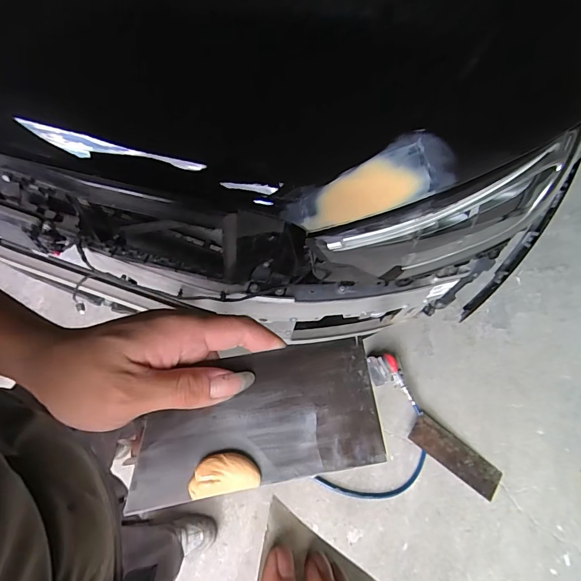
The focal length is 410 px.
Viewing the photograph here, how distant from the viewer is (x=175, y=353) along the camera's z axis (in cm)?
22.5

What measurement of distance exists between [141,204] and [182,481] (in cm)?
50.3

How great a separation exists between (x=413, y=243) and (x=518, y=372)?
1024 mm

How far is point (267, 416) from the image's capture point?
241mm

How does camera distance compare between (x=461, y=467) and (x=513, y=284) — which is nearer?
(x=461, y=467)

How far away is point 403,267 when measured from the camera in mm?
749

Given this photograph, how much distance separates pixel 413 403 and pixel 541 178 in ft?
2.763

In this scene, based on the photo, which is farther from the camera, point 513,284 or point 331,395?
point 513,284

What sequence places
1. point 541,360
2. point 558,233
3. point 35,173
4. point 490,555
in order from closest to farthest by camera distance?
point 35,173
point 490,555
point 541,360
point 558,233

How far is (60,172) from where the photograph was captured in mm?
599

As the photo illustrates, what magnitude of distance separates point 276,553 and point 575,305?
5.799 ft

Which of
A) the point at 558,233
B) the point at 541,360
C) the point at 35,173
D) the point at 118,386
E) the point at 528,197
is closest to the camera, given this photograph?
the point at 118,386

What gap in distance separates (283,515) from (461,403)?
51.65 inches

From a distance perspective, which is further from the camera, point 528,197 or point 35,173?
point 528,197

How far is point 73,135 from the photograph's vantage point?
0.545 meters

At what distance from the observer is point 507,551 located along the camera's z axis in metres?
1.196

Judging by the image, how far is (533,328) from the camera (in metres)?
1.526

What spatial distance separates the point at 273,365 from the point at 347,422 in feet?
0.183

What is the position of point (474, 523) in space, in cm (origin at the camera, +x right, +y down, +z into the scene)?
(55.1, 69.8, 122.3)

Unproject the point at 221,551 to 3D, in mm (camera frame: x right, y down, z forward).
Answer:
(-190, 722, 1129)

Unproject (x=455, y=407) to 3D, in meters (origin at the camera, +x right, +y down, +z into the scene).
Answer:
(0.552, 0.391, 1.363)

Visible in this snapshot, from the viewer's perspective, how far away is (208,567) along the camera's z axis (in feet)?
3.635

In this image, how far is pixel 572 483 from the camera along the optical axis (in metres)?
1.302
